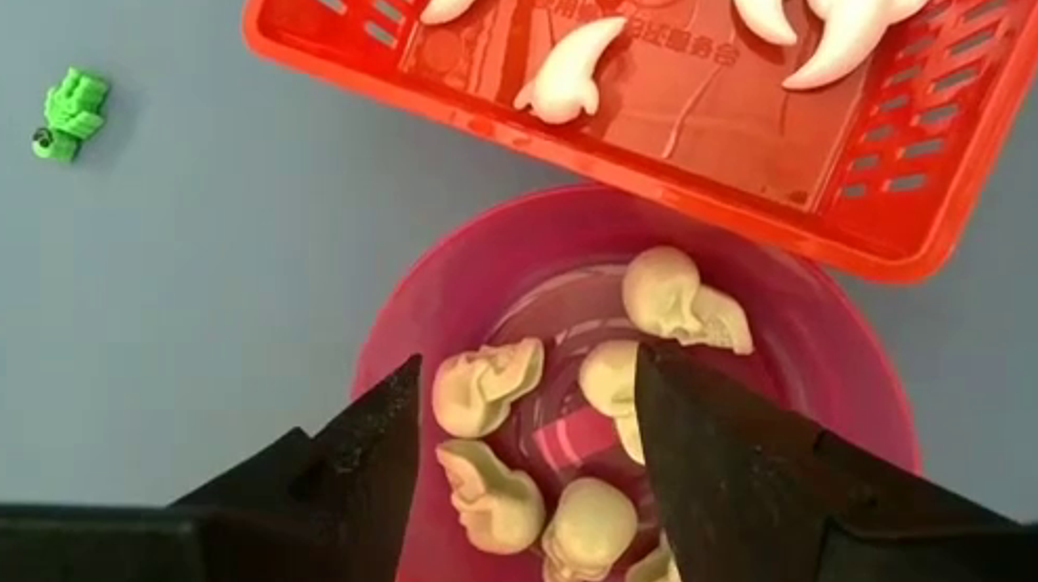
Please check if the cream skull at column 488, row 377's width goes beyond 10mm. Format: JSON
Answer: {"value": true}
